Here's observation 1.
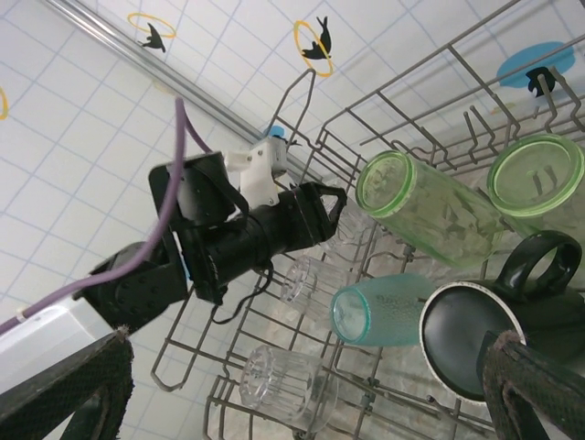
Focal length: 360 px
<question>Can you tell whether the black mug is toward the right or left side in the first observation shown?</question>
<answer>right</answer>
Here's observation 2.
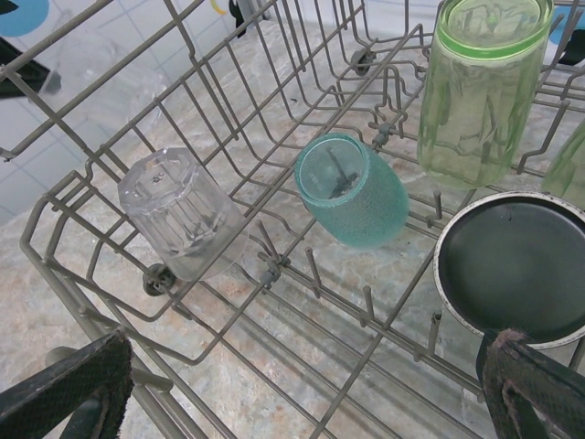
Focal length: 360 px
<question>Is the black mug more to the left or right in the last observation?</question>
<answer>right</answer>
